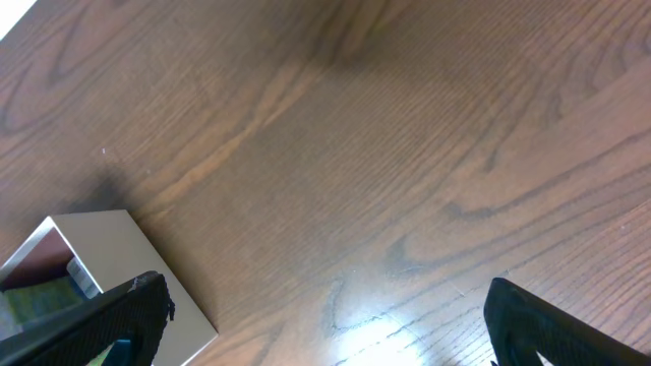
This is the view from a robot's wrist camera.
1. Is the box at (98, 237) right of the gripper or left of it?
left
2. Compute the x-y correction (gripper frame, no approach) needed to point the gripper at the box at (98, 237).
23.1 cm left / 12.0 cm down
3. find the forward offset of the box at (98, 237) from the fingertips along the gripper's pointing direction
20.8 cm
